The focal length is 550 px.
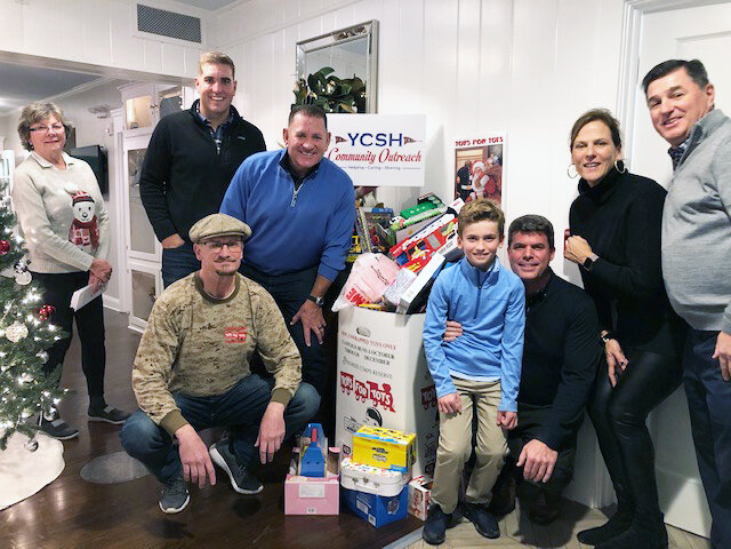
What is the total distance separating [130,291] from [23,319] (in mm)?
3306

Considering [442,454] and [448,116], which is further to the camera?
[448,116]

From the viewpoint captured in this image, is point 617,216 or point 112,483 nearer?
point 617,216

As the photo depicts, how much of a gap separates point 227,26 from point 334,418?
3.11 metres

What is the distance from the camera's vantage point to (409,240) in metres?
2.43

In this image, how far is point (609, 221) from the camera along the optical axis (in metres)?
1.85

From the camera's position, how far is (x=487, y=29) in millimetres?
2541

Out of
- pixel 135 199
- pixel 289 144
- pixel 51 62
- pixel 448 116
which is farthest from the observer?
pixel 135 199

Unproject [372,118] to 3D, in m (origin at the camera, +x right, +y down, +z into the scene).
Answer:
(0.04, -0.76, 2.67)

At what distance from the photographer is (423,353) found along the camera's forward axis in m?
2.16

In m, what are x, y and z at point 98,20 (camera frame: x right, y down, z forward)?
(-1.79, -1.71, 3.68)

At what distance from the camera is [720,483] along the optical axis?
5.25ft

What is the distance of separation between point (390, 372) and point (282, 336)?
0.44 m

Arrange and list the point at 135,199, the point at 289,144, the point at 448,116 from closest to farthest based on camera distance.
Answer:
1. the point at 289,144
2. the point at 448,116
3. the point at 135,199

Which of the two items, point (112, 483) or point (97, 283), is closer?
point (112, 483)

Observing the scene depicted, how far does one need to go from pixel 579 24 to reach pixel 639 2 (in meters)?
0.23

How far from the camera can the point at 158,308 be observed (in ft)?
6.44

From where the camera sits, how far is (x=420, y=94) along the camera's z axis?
9.49 ft

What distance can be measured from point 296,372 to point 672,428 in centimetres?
148

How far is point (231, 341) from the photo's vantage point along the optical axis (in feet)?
6.81

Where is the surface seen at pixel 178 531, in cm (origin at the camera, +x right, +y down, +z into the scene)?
(-68, 93, 199)

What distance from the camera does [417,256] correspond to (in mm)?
2320

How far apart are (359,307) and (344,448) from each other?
62cm
